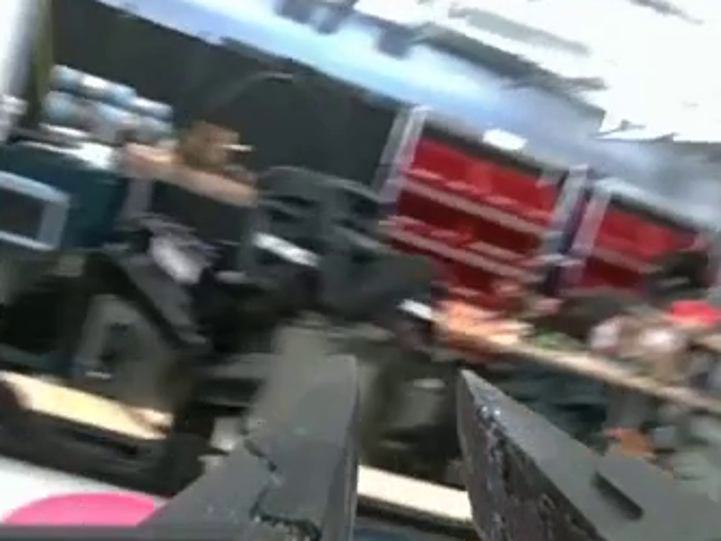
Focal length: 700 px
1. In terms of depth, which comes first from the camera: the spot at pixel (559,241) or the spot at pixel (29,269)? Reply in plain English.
That's the spot at pixel (29,269).
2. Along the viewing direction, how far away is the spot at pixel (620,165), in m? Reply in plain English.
About 4.74 meters.
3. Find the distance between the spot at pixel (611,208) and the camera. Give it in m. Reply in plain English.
That's 4.45 meters.
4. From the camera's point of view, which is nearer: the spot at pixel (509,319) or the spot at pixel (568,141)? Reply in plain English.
The spot at pixel (509,319), I think.
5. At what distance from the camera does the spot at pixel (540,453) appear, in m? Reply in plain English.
Roughly 0.07 meters.
